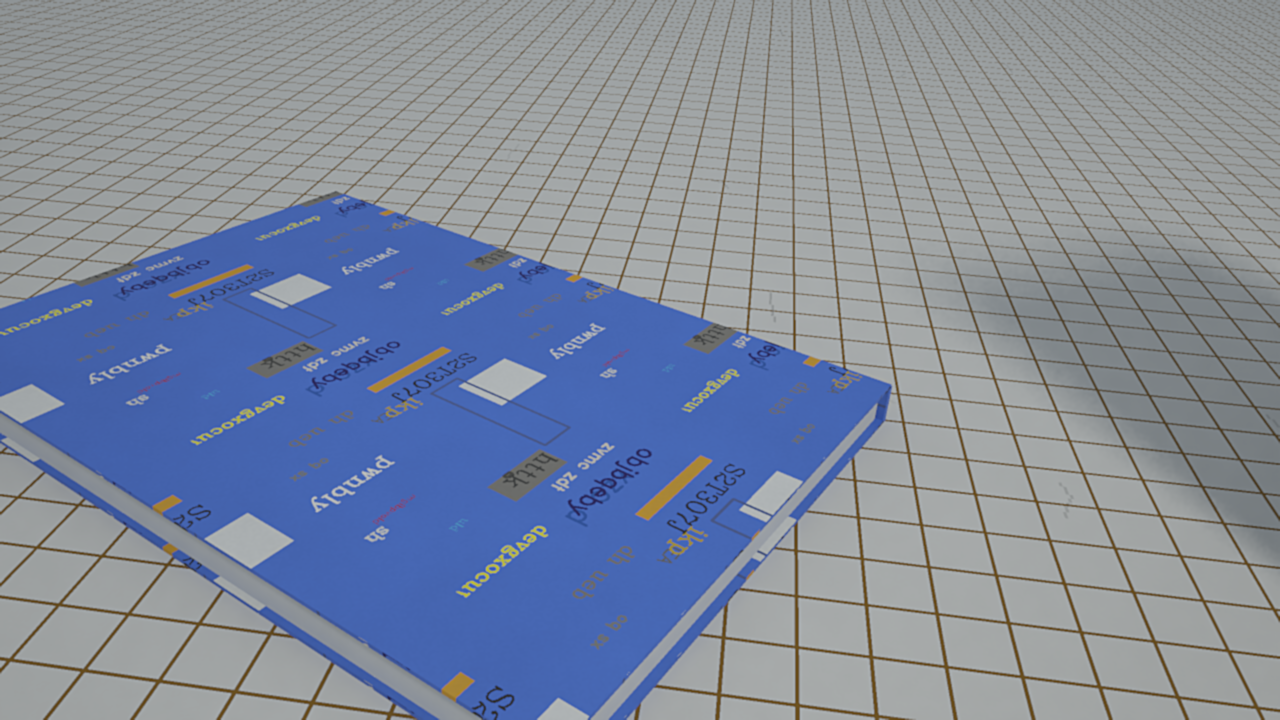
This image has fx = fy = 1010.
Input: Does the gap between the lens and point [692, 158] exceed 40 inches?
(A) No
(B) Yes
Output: (A)
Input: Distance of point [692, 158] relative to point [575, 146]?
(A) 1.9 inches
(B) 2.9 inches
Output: (A)
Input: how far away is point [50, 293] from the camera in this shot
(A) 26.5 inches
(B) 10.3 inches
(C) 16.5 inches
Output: (B)
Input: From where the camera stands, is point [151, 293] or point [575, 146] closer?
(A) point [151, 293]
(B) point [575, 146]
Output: (A)
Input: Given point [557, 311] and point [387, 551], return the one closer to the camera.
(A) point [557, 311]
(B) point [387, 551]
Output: (B)
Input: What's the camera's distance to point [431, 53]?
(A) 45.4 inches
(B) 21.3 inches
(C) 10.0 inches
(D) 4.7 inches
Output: (B)
